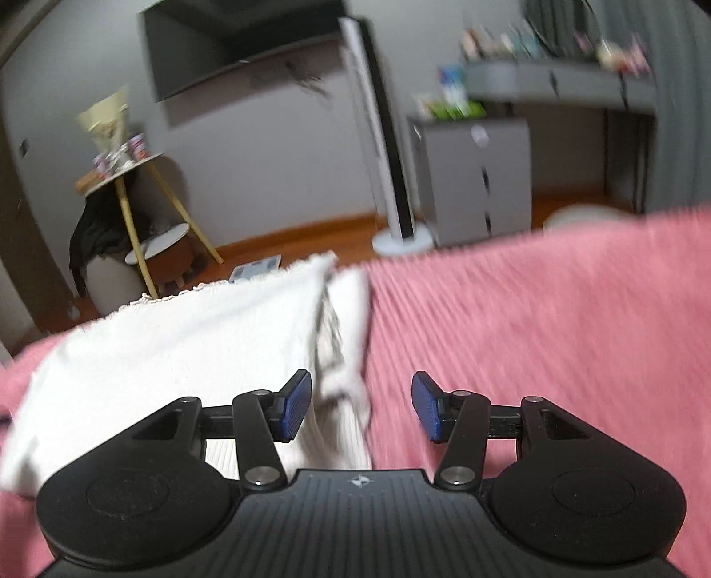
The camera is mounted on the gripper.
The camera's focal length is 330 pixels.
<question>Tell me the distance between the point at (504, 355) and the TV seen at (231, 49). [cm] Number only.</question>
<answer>154.4</answer>
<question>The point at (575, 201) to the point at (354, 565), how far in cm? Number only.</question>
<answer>189.6</answer>
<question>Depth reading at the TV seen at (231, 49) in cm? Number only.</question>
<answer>104.3</answer>
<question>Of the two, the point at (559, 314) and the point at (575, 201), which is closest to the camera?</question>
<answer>point at (559, 314)</answer>
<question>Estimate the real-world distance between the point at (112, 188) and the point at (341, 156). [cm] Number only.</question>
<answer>120.6</answer>
